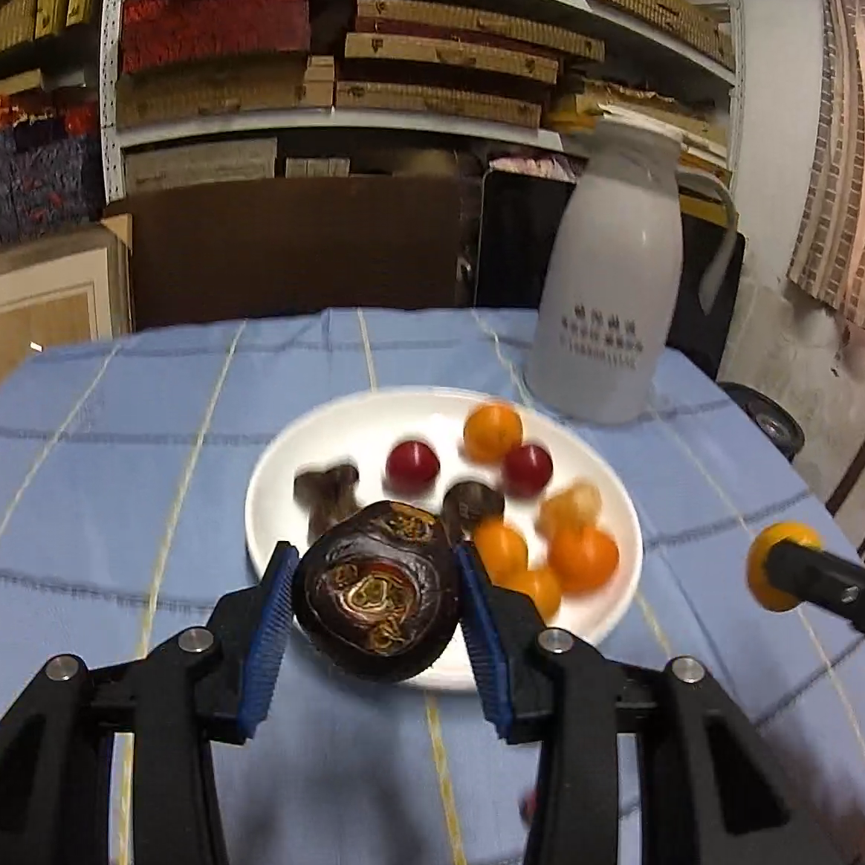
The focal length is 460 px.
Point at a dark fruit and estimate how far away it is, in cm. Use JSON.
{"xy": [378, 581], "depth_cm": 10.3}
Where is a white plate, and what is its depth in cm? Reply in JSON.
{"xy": [362, 426], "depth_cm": 36.3}
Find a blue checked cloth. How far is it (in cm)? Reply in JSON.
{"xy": [333, 805], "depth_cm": 16.1}
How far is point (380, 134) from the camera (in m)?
0.983
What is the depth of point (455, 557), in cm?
11.2
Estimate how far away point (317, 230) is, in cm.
101.4
